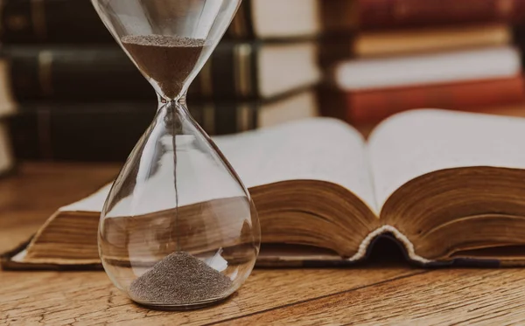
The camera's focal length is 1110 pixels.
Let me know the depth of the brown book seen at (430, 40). It's roughly 35.7 inches from the lens.
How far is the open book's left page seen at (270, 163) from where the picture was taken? Estimated at 22.0 inches.
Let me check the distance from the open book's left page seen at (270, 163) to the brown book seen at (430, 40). Somewhere around 15.2 inches.
